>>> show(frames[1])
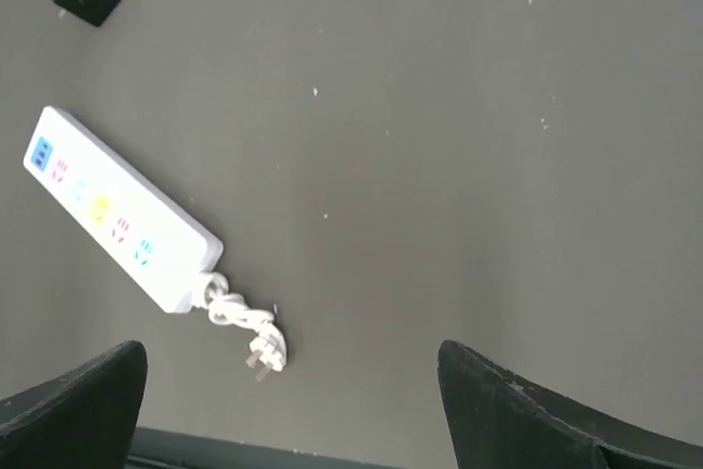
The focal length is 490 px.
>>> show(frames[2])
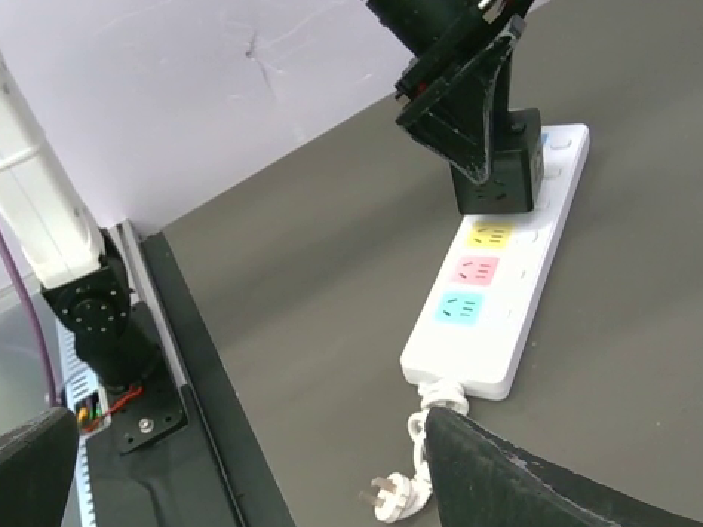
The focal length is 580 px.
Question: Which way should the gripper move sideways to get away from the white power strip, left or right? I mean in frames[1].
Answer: Right.

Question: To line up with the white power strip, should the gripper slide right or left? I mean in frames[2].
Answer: Right.

